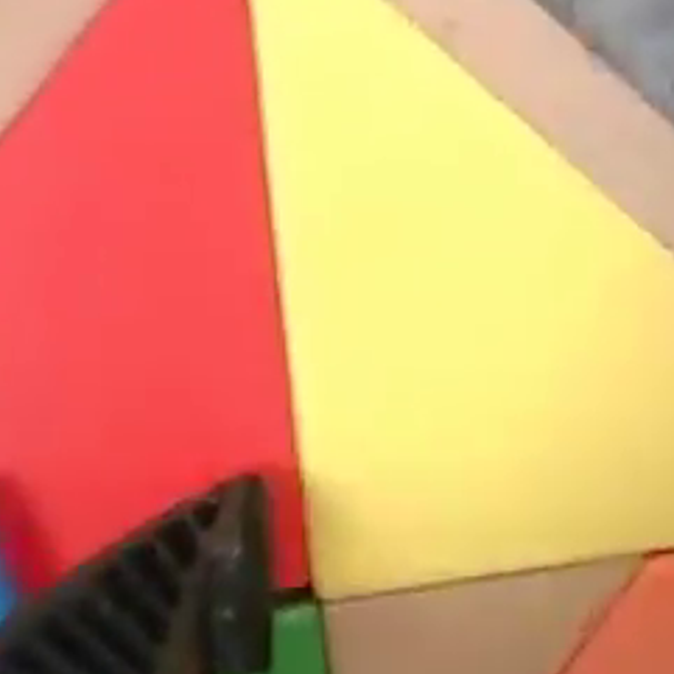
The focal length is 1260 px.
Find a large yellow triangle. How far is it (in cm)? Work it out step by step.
Location: (493, 323)
Edges: (308, 516), (598, 186)
Size in the image = sqrt((598 - 308)**2 + (516 - 186)**2) = 439 px
Real size ~ 4.4 cm
Depth = focal length * real size / size in the image = 1260 * 4.4 / 439 = 12.6 cm
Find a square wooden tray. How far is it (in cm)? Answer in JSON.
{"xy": [15, 20], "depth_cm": 12.1}
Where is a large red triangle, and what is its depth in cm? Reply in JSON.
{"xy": [48, 323], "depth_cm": 12.2}
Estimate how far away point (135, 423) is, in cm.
12.4
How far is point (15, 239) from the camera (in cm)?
12.1
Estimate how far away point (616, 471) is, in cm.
13.0
